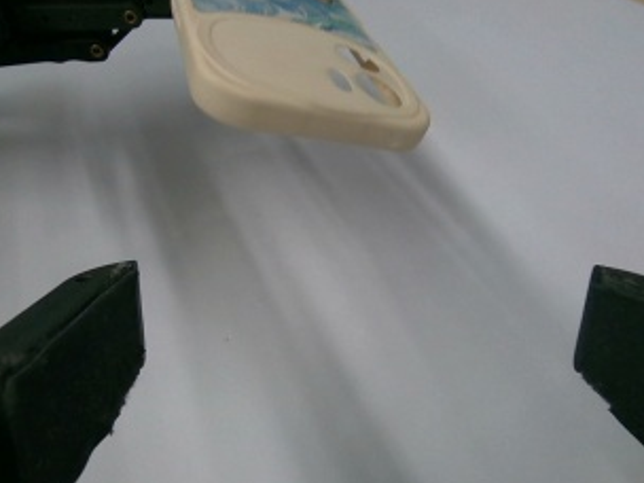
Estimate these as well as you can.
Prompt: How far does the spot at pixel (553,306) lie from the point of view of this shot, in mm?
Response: The depth is 197 millimeters.

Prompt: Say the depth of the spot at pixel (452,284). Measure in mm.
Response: Depth: 210 millimeters.

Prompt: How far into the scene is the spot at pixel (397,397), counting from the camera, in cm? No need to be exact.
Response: 18 centimeters from the camera.

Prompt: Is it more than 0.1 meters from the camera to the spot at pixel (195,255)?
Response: yes

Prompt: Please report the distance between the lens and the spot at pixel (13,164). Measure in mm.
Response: It's about 311 millimeters away.

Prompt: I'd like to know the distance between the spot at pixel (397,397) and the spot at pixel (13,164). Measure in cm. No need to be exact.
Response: That's roughly 30 centimeters.

